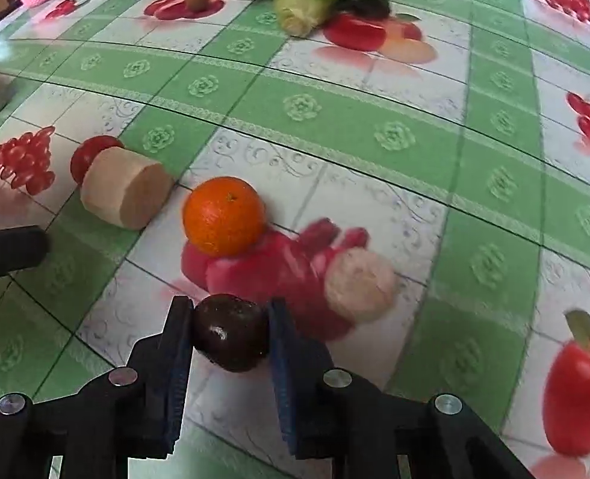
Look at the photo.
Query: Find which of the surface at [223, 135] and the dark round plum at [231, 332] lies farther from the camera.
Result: the surface at [223, 135]
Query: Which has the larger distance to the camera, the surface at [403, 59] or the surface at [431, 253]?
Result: the surface at [403, 59]
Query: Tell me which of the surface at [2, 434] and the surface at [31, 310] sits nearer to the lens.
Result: the surface at [2, 434]
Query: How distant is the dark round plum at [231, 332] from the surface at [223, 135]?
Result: 13.4 cm
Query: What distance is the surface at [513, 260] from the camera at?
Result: 16.0 cm
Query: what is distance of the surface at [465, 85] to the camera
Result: 21.9 cm
